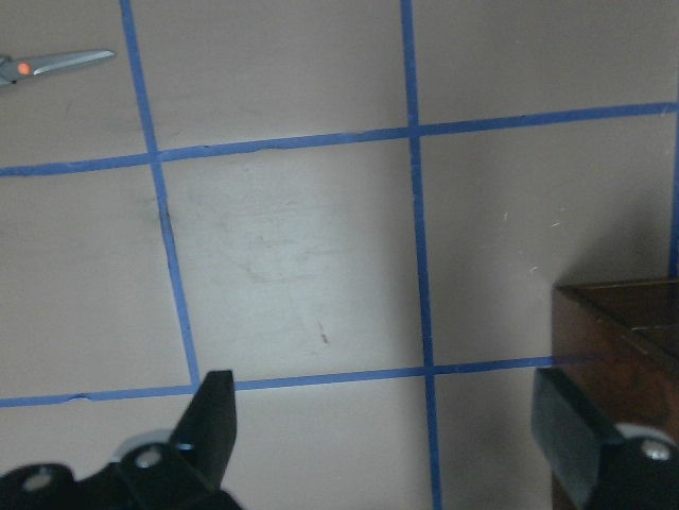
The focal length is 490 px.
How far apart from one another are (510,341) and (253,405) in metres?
0.262

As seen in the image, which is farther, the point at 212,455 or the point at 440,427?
the point at 440,427

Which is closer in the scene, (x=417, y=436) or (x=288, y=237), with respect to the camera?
(x=288, y=237)

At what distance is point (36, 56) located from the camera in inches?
17.10

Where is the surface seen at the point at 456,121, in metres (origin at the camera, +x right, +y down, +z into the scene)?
(0.102, -0.119, 0.444)

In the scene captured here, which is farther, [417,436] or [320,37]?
[417,436]

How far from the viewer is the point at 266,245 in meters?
0.465

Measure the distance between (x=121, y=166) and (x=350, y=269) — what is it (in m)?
0.232

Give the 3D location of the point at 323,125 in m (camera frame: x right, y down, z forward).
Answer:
(-0.019, -0.116, 0.446)

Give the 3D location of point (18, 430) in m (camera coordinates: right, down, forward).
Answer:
(-0.334, 0.181, 0.501)

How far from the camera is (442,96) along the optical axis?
17.34 inches

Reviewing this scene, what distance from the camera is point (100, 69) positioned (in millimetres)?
440

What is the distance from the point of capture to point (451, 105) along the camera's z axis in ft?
1.449

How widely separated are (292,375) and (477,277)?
205mm

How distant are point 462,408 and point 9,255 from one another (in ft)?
1.531

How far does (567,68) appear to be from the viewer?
17.13 inches

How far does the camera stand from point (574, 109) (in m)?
0.440

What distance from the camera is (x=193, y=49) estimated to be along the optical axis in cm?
43.6

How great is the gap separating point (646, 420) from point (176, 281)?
1.322 ft

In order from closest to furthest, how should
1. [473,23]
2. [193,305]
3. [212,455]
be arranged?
[212,455], [473,23], [193,305]

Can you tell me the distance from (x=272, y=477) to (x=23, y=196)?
36.8 cm

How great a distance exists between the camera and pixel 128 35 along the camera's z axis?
0.434 metres

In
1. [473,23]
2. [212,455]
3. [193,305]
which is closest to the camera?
[212,455]
